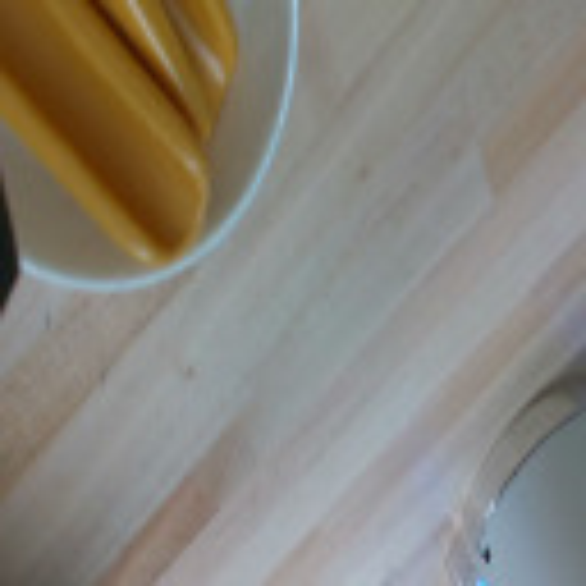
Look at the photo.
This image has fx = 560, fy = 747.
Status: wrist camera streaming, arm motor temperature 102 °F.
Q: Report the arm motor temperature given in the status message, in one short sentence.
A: The arm motor temperature is 102 °F.
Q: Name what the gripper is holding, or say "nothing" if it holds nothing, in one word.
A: Nothing
Q: whats closer to the camera the surface at (x=258, y=373) or the surface at (x=29, y=235)
A: the surface at (x=29, y=235)
Q: Work out how much farther the surface at (x=354, y=556) lies from the camera than the bowl @ (x=217, y=171) does. I need it in cm.
A: about 22.6 centimeters
Q: Can you measure the bowl @ (x=217, y=171) to the surface at (x=542, y=75)? I need it in cm.
A: about 18.0 centimeters
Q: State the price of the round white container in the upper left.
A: I can't tell its price from the photo.
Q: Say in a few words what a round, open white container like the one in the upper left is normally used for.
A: Holding food or small items
Q: At what distance from the camera does the surface at (x=542, y=75) appear? I need it in cm.
A: about 28.5 centimeters
